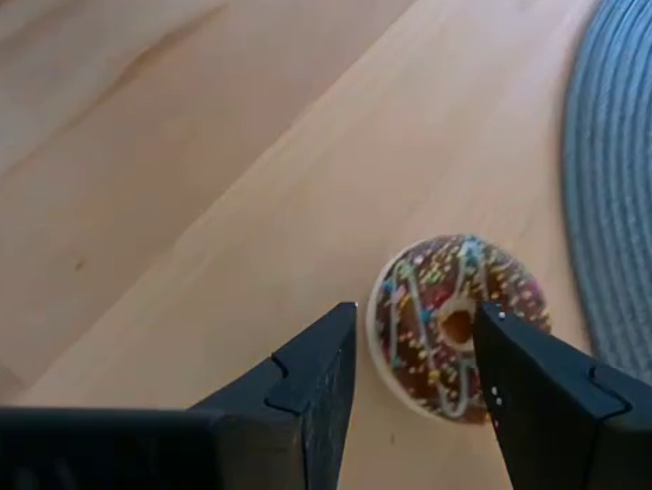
To bring the jaws onto the chocolate donut at column 451, row 272 vertically in the wrist view, the gripper should travel 0.7 cm up.
The approach depth from the fingertips to the chocolate donut at column 451, row 272 is about 1.5 cm.
Relative to the end effector, the chocolate donut at column 451, row 272 falls on the right.
